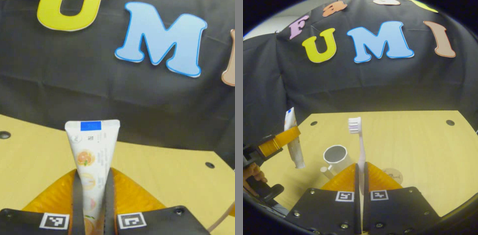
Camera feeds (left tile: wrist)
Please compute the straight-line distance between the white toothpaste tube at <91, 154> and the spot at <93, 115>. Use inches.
21.4
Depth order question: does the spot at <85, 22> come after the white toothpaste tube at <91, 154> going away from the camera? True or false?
true
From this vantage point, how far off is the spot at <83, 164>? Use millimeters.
112
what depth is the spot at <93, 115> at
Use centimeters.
64.7
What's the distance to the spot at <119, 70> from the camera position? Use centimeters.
58.7
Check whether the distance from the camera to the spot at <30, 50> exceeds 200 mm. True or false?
true
